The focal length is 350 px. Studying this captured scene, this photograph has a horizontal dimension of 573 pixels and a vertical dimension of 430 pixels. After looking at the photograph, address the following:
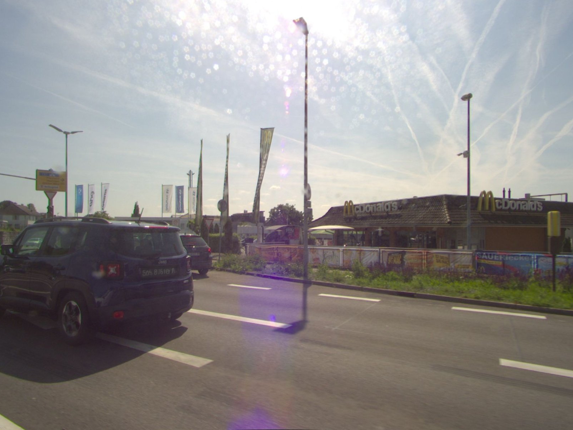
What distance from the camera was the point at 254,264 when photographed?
49.9ft

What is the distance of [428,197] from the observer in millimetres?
22666

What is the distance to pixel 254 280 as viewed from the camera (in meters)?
11.6

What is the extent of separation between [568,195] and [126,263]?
40142mm

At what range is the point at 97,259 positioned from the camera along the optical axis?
4.30m

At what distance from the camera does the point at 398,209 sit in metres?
24.0

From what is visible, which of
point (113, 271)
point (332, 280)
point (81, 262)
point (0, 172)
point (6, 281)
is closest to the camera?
point (113, 271)

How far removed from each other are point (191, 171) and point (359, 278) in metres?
49.3

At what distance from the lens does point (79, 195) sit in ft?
153

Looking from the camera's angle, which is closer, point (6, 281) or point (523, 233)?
point (6, 281)

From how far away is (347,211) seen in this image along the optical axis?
29.3 m

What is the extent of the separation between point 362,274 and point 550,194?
106 feet

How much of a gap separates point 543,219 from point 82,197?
49860 mm

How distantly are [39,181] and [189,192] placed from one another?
2340cm

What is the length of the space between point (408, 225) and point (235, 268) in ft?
40.4

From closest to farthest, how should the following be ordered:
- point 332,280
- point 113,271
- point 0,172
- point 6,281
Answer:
1. point 113,271
2. point 6,281
3. point 332,280
4. point 0,172

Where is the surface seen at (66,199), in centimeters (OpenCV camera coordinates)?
(-1570, -107, 2460)

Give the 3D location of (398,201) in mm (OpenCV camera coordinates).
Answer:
(7863, -929, 25061)

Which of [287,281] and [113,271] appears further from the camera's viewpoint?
[287,281]

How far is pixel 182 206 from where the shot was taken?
4746 cm

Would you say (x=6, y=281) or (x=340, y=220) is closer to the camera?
(x=6, y=281)

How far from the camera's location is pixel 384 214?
998 inches

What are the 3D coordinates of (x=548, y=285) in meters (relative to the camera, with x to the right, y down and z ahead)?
(6.75, 1.74, 9.27)
